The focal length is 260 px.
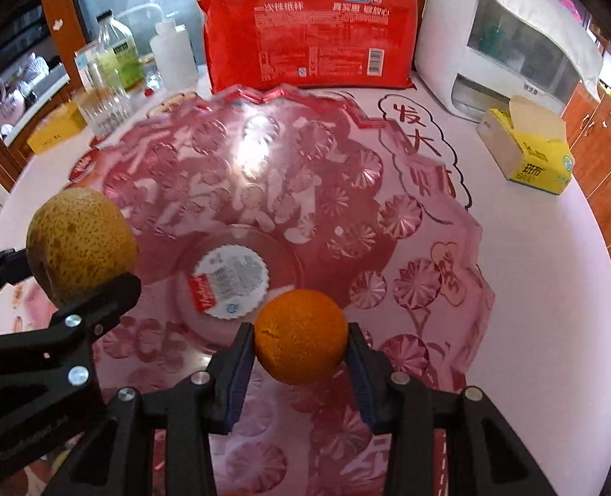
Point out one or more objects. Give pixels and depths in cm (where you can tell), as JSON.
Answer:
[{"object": "white appliance", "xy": [503, 42]}, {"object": "pear", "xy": [80, 247], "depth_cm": 7.7}, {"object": "yellow tissue box", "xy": [524, 151]}, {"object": "white label", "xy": [231, 282], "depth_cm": 16.7}]

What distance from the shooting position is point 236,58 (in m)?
0.237

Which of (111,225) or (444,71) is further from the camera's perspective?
(444,71)

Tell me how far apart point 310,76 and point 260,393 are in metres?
0.344

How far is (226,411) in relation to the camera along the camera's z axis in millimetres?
63

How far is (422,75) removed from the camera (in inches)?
12.52

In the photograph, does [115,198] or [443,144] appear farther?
[443,144]

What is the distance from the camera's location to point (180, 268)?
0.565 ft

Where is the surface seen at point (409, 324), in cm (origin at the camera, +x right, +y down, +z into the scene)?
(5.2, 3.8, 11.6)

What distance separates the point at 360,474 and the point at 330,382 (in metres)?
0.069

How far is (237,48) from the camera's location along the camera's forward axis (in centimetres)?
22.5

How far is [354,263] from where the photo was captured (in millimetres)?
161

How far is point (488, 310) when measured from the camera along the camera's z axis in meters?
0.091

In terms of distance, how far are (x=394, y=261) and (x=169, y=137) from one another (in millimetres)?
190

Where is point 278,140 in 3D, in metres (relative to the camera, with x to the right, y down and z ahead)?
(-0.021, -0.084, 0.185)

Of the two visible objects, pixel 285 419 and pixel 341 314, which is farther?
pixel 285 419

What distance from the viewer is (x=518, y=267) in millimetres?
181

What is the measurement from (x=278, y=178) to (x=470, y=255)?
0.146m
